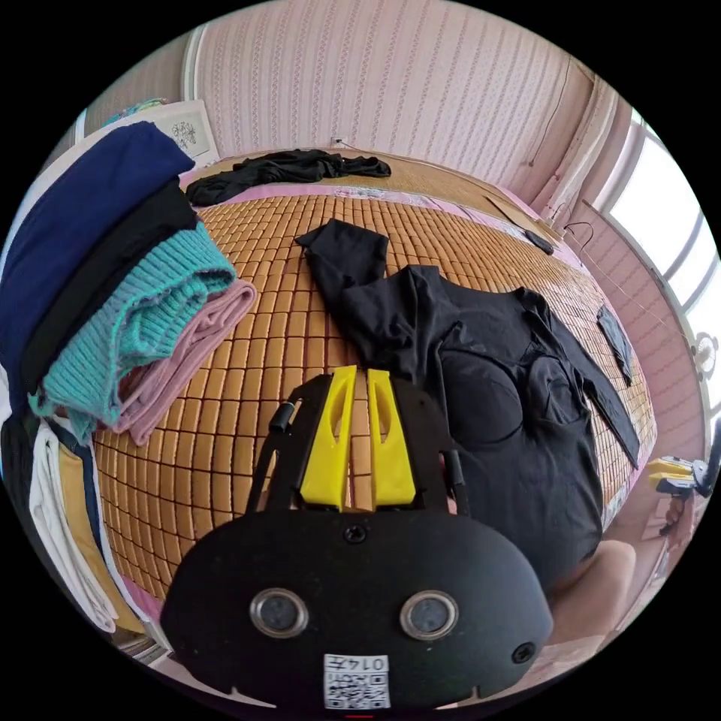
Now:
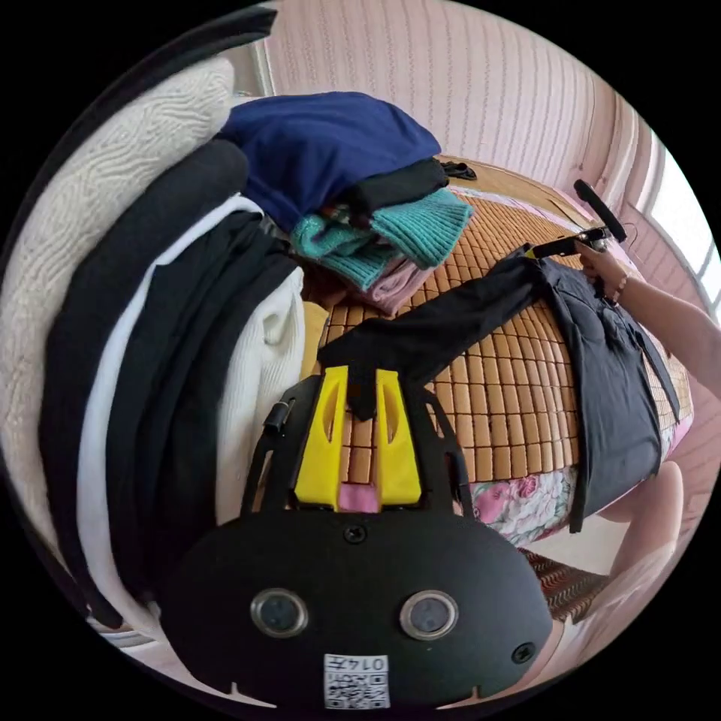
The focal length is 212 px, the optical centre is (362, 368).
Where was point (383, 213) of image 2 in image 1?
[61, 368]
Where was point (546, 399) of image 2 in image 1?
hidden
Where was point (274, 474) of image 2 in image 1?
on the gripper
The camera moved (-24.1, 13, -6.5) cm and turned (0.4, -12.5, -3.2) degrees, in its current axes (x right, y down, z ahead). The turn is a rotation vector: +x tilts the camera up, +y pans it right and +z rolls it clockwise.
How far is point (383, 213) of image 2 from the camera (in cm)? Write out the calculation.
Same point in image 1: (61, 368)
Lens distortion: too large to triangulate
Depth ≈ 16.6 cm
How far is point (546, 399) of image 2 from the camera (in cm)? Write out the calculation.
Same point in image 1: hidden, so can't triangulate
Depth ≈ 21.1 cm
